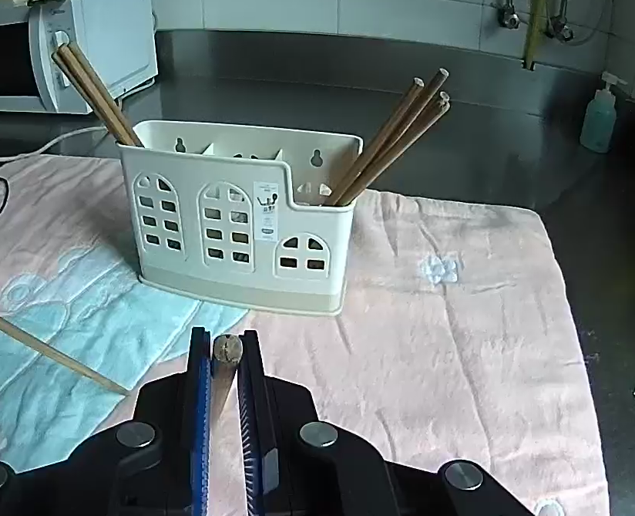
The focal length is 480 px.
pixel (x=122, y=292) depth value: 42 centimeters.
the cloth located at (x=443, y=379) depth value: 36 centimeters.
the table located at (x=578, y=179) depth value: 73 centimeters.
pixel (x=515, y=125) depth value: 93 centimeters.
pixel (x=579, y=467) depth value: 29 centimeters.
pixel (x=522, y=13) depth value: 89 centimeters.
